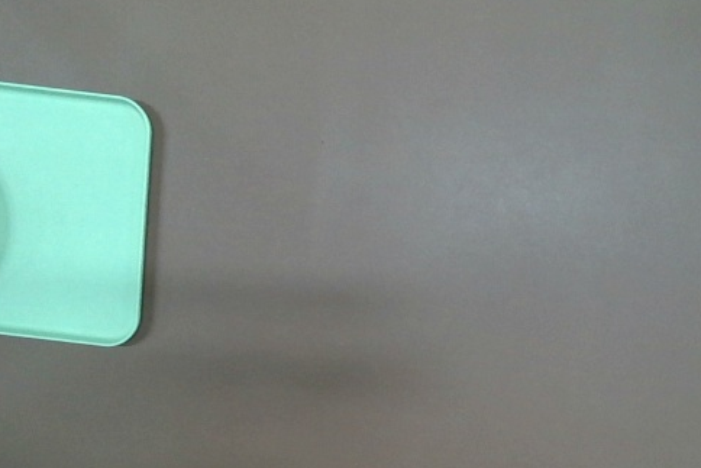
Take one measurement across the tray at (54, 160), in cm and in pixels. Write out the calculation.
Physical span: about 26.6 cm
Edge pixels: (35, 337), (50, 89)
Span in pixels = sqrt((50 - 35)^2 + (337 - 89)^2) = 248 px
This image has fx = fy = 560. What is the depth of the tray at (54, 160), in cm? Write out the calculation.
Depth = focal length * physical span / span in pixels = 560 * 26.6 / 248 = 60.1 cm
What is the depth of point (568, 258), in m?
0.60
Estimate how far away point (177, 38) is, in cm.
57.5
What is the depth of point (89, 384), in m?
0.62
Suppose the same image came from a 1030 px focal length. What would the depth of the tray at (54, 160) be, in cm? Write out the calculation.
Depth = focal length * physical span / span in pixels = 1030 * 26.6 / 248 = 110.5 cm
